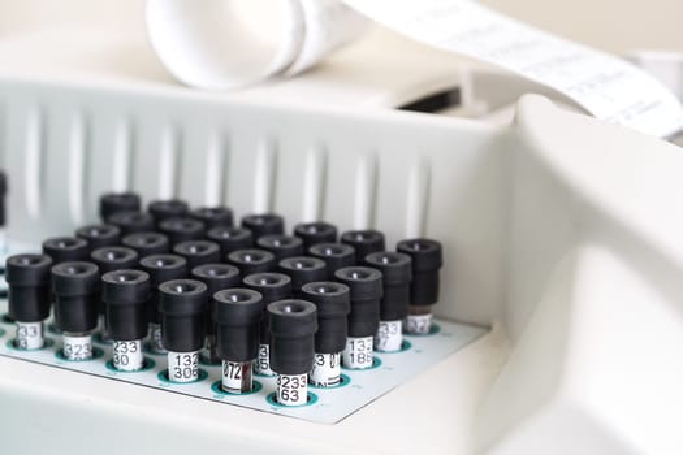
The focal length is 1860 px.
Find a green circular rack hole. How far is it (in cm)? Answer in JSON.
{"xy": [221, 391], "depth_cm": 53.9}
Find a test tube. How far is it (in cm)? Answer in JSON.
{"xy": [292, 349], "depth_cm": 52.4}
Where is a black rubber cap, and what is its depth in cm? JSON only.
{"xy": [216, 284], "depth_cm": 55.8}
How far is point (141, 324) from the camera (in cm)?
55.7
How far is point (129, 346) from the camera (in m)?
0.557
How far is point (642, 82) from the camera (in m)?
0.636
